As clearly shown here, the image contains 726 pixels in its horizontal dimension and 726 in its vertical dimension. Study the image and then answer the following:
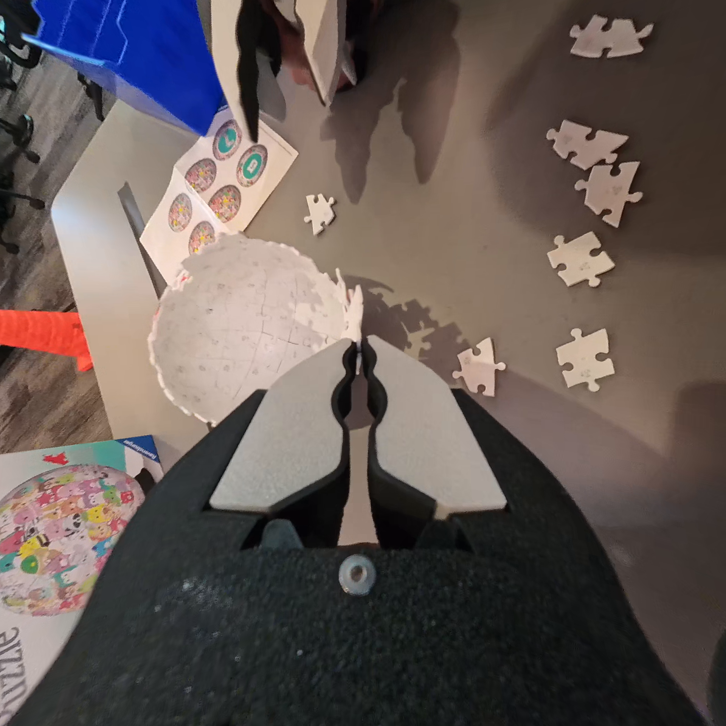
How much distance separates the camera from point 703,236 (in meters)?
0.173

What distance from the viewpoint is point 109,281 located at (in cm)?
42.3

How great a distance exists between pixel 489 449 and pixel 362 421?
18.2cm

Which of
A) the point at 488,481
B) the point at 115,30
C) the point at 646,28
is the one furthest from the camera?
the point at 115,30

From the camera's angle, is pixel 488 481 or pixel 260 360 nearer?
pixel 488 481

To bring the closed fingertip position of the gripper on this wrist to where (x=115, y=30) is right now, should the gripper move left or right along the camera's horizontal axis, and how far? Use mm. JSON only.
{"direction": "left", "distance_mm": 310}

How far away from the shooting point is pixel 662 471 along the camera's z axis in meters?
0.173

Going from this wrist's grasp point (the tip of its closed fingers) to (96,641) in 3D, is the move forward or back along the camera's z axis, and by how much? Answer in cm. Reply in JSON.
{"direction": "back", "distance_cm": 9.8}

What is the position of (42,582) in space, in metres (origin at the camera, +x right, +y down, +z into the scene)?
(-0.243, 0.167, 0.231)

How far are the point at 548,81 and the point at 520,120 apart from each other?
0.092 ft

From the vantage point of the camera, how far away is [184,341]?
21.6 centimetres

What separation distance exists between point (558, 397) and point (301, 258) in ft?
0.624

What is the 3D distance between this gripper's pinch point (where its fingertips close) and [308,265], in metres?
0.095

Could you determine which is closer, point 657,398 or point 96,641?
point 96,641

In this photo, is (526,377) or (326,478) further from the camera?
(526,377)

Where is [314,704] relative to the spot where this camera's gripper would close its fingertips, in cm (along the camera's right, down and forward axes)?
(-0.5, 5.1, -10.6)

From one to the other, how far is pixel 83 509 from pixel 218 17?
391 mm

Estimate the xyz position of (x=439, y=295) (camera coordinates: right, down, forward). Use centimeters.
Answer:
(5.8, -5.2, 23.3)

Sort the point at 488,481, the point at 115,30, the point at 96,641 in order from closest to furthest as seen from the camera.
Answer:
the point at 96,641, the point at 488,481, the point at 115,30

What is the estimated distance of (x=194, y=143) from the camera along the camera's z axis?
0.367 m

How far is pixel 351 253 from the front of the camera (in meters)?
0.267

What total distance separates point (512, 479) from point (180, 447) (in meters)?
0.367

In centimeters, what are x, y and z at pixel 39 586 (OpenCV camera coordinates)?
(-24.3, 16.8, 22.9)

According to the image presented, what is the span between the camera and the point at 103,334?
1.376 ft

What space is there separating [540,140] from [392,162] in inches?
4.31

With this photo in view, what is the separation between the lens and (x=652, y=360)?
179 millimetres

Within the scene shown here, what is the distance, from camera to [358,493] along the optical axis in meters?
0.249
